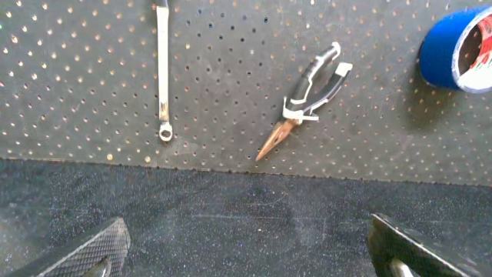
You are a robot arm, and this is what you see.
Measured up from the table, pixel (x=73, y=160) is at 0.00 metres.
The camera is 0.24 metres above the table.
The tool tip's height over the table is 0.16 metres.
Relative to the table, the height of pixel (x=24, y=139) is 0.03 metres.
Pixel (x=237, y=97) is 0.11 metres above the table.
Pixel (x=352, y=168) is 0.02 metres above the table.
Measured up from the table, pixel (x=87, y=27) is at 0.18 metres.
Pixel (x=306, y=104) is 0.12 metres above the table.
